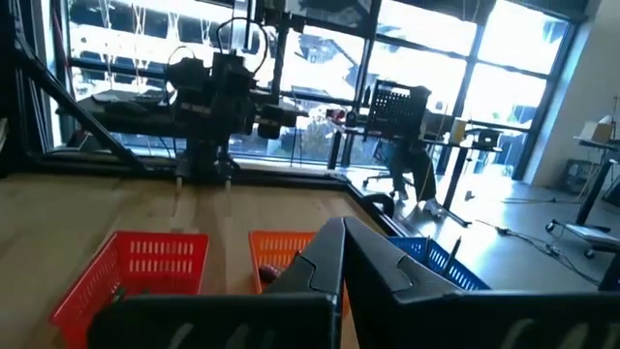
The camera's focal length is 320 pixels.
1. Estimate how far the spot at pixel (420, 144) lies from the spot at pixel (569, 267) in the physical scene.
[a] 7.00 m
[b] 14.92 m
[c] 1.54 m
[d] 3.28 m
[c]
2. For this image, determine the depth of the spot at pixel (110, 19).
[a] 6.22 m
[b] 13.11 m
[c] 2.95 m
[c]
3. what depth is the spot at pixel (569, 267) at
[a] 1.54 m
[b] 2.52 m
[b]
4. What depth would a depth sensor at the camera report for the spot at pixel (494, 226)?
[a] 4.59 m
[b] 3.10 m
[c] 6.80 m
[b]
